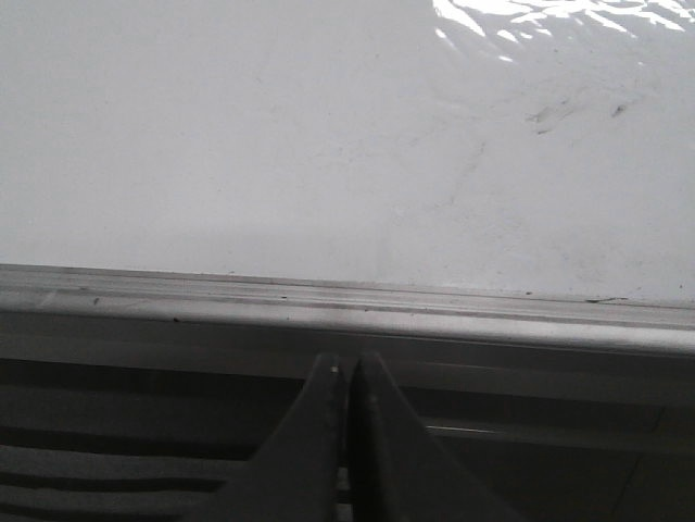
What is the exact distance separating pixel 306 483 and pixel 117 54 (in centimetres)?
21.0

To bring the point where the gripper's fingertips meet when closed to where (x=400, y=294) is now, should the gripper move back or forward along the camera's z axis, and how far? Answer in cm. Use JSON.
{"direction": "forward", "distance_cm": 8.8}

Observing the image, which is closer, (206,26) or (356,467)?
(356,467)

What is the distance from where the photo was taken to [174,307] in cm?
20.3

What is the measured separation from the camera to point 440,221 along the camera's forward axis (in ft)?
0.67

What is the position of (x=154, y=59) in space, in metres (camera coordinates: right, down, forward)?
(-0.080, -0.074, 0.222)

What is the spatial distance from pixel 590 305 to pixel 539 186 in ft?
0.15

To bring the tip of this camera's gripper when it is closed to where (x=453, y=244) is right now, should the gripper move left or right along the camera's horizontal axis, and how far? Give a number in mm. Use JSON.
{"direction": "right", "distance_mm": 41}

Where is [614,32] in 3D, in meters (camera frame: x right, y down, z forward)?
(0.101, -0.079, 0.206)

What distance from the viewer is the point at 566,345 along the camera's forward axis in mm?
196

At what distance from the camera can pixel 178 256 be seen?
213 mm

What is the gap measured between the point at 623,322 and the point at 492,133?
3.32 inches

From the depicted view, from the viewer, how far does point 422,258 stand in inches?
8.06

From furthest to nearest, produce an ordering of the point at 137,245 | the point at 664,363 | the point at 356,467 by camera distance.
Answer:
the point at 137,245 > the point at 664,363 > the point at 356,467

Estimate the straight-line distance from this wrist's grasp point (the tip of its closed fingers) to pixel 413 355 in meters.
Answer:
0.09

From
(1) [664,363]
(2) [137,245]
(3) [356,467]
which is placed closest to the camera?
(3) [356,467]

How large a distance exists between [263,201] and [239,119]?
3.5cm

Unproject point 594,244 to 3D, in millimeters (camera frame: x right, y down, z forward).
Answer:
(91, 2, 200)

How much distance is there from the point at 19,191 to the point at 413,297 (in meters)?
0.17

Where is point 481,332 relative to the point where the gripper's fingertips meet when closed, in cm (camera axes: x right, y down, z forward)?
(5.0, 0.1, 8.2)

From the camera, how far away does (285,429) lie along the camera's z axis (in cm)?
8.1

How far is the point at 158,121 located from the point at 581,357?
7.36 inches

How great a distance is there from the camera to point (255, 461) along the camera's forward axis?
7.2 cm

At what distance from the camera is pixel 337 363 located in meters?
0.10

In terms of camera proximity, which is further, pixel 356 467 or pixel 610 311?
pixel 610 311

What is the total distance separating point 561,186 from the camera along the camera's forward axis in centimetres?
20.3
